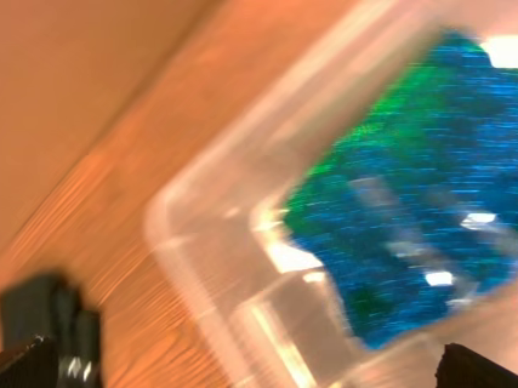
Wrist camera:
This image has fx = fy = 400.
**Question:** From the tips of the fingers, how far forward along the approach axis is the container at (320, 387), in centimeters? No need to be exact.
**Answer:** Around 19 cm to go.

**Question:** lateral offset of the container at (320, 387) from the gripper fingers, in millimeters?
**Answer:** From here, 70 mm right.

